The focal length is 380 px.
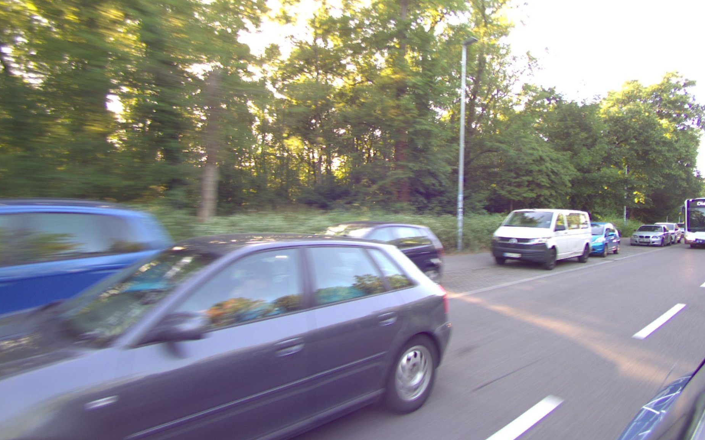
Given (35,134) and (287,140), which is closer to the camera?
(35,134)

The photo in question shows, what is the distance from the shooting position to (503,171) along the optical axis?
2545 cm

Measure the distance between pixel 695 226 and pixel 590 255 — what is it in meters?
11.5

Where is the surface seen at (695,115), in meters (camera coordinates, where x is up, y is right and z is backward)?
(10.84, 37.02, -41.24)

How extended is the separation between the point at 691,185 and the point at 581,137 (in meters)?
31.5

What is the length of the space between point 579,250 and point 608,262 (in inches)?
52.7

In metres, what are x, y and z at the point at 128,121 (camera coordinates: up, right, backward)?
(3.01, -7.14, -12.02)

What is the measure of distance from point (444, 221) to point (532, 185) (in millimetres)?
9899

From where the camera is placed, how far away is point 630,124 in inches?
1120

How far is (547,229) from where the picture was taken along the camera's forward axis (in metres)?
13.2

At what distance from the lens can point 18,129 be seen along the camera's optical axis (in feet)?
33.8

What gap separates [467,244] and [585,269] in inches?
214

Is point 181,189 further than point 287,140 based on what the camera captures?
No

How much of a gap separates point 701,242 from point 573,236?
59.2 feet

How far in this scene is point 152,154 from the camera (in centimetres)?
1205

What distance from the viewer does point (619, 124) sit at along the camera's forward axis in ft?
92.6

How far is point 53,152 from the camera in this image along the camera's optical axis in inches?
422

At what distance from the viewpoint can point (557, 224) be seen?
40.6ft

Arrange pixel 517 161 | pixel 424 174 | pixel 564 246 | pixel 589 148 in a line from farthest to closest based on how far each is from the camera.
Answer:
pixel 589 148 → pixel 517 161 → pixel 424 174 → pixel 564 246

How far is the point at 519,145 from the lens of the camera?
75.4 ft

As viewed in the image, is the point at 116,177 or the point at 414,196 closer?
the point at 116,177

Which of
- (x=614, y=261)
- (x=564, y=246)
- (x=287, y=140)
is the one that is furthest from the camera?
(x=287, y=140)

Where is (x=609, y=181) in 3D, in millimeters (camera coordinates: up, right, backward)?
(2866, 19990, -29654)
